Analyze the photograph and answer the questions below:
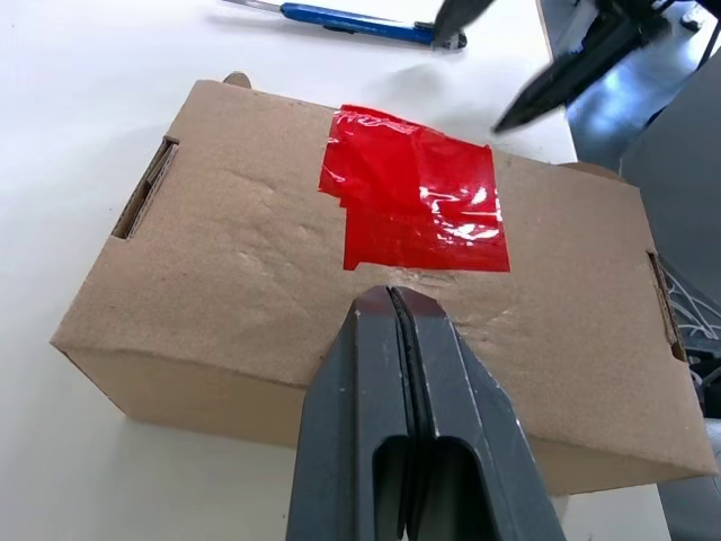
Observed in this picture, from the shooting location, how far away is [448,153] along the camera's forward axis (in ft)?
0.47

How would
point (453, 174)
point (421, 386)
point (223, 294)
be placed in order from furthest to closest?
point (453, 174) → point (223, 294) → point (421, 386)

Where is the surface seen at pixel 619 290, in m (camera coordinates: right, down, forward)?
(0.075, 0.005, 0.127)

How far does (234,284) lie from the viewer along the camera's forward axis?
0.341 feet

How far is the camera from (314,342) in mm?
98

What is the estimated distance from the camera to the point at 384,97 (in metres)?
0.25

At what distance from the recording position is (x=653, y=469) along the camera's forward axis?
10.7 cm

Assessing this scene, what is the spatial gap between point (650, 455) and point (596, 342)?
0.094 ft

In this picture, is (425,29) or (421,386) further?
(425,29)

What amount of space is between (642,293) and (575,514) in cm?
6.8

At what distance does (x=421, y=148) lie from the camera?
5.57 inches

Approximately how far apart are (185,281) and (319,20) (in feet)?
0.72

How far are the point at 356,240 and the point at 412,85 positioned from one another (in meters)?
0.17

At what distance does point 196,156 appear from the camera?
12.3 cm

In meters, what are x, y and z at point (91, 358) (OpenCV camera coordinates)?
(-0.057, 0.018, 0.093)

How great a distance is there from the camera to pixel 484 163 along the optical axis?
146 mm

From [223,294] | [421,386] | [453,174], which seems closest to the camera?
[421,386]

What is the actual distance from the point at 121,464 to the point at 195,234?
0.238ft

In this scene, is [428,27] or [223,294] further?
[428,27]

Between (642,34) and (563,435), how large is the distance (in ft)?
0.58

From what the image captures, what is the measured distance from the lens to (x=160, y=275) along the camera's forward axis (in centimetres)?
10.1

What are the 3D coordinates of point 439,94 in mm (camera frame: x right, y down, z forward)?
(47, -103, 257)
